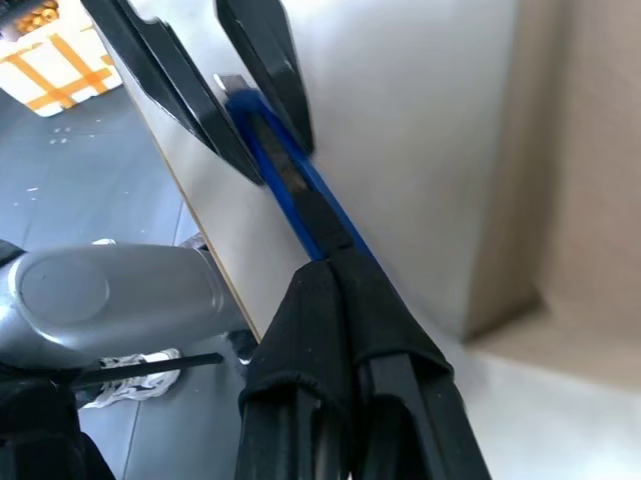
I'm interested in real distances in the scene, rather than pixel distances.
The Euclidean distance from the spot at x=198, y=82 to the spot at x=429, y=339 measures 8.3 centimeters.
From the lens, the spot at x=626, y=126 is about 10.6 centimeters away.
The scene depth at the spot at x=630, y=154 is 10.4 centimeters.
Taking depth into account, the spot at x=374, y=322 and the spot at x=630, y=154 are 9.2 centimeters apart.
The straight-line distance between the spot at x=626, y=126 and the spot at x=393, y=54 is 7.5 centimeters.
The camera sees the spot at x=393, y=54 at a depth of 13.9 centimeters.
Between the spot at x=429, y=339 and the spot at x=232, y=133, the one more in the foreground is the spot at x=429, y=339.
